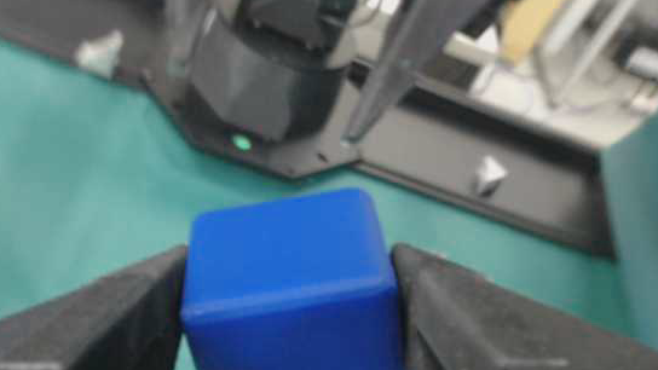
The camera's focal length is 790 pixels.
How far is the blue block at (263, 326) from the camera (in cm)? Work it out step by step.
Real size ≈ 3.7 cm
Edge pixels: (187, 339), (398, 305)
Apparent size = √((398 − 187)² + (339 − 305)²) = 214 px
Distance = focal length × real size / apparent size = 790 × 3.7 / 214 = 13.7 cm
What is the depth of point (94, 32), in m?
0.672
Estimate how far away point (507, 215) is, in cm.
68.1
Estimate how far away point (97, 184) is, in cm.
57.1
